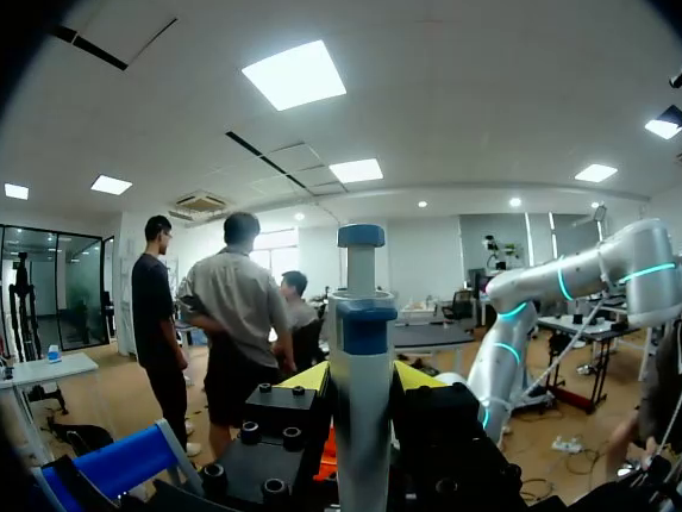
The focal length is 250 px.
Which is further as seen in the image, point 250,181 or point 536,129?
point 250,181

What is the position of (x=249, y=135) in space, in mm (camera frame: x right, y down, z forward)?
(-912, -1187, 2168)

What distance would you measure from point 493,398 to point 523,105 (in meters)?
2.379

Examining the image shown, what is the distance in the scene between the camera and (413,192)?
3.733 meters

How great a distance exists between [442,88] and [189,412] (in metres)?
3.640

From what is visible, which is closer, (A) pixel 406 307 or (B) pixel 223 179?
(B) pixel 223 179

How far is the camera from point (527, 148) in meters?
2.169

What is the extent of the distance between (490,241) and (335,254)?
12.229 feet

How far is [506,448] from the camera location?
1.073 m

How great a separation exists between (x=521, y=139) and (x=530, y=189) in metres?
1.600

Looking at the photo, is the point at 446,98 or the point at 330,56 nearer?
the point at 330,56

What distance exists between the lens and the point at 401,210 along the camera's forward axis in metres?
4.703

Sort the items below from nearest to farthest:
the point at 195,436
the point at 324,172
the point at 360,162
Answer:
the point at 195,436, the point at 360,162, the point at 324,172

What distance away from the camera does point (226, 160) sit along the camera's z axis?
258.1 centimetres

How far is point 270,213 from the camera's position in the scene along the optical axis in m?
4.581

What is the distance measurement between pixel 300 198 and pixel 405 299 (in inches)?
113.00

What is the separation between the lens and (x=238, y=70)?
4.283 ft

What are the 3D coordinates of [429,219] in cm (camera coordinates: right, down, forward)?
(185.1, -78.4, 509.7)

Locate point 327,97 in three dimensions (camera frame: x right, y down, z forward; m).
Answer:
(-0.121, -1.217, 1.660)

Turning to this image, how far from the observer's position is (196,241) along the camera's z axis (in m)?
4.919

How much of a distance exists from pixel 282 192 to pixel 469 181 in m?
2.905

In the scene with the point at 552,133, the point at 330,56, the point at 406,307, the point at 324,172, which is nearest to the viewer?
the point at 330,56

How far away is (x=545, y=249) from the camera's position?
4422mm
